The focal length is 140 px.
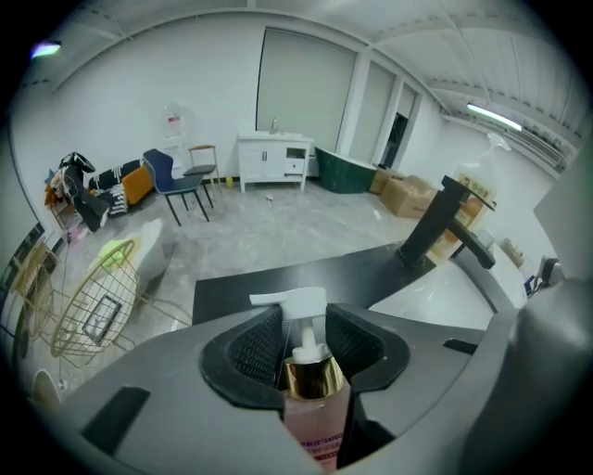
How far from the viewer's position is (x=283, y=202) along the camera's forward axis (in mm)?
1911

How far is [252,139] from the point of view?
60.65 inches

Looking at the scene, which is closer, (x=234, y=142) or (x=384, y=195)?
(x=234, y=142)

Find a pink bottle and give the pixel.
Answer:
[315,408]

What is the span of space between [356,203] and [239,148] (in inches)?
76.41

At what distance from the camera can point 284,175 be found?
207.1 cm

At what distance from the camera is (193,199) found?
1.690 meters

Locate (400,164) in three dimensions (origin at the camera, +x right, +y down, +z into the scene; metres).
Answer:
(2.707, -2.007, 3.168)

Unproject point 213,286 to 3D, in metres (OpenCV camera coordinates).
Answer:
(-0.132, 0.073, 0.183)

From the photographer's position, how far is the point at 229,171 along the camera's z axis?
2.130m

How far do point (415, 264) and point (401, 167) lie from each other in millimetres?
4414

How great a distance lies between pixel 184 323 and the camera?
2.156 ft

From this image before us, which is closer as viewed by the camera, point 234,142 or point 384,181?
point 234,142

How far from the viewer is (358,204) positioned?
7.299 ft

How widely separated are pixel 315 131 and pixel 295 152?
0.867m

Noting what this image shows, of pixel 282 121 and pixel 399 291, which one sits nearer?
pixel 399 291

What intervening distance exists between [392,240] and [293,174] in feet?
5.694

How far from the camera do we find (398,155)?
122.88 inches
